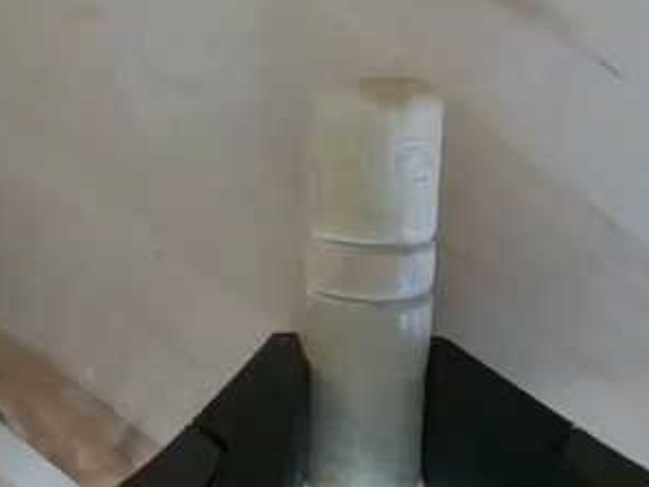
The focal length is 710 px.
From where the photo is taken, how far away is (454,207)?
9.9cm

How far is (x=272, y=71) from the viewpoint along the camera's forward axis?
10.0 centimetres

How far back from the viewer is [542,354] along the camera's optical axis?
100 mm

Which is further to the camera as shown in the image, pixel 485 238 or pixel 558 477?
pixel 485 238

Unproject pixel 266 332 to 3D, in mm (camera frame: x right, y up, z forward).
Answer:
(-9, -13, 104)

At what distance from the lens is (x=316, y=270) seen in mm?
95

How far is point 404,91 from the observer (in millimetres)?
92

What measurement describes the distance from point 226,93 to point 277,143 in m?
0.01

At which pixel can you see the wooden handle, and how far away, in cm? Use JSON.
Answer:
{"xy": [371, 321], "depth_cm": 9.4}

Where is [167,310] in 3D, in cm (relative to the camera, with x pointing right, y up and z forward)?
(-2.4, -1.0, 10.6)

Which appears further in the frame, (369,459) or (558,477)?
(369,459)

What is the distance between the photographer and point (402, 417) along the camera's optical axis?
97 mm

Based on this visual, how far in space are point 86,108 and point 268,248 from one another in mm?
34

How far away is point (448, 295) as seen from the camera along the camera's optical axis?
3.95 inches

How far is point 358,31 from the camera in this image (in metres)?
0.10

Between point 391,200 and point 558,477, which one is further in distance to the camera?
point 391,200

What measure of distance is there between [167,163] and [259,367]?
0.109ft

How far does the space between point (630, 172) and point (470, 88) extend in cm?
2.4
